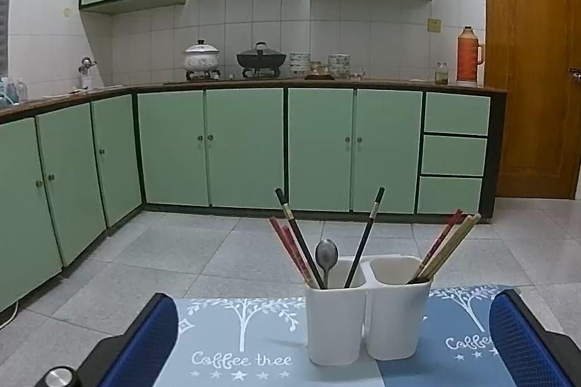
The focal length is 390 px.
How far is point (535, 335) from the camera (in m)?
0.089
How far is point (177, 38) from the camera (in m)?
2.463
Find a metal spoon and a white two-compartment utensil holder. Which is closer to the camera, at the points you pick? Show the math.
Metal spoon: at (327, 253), depth: about 48.1 cm
White two-compartment utensil holder: at (334, 313), depth: about 42.5 cm
Compare the depths: 42.5 < 48.1
Closer to the camera: white two-compartment utensil holder
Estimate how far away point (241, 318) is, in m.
0.540
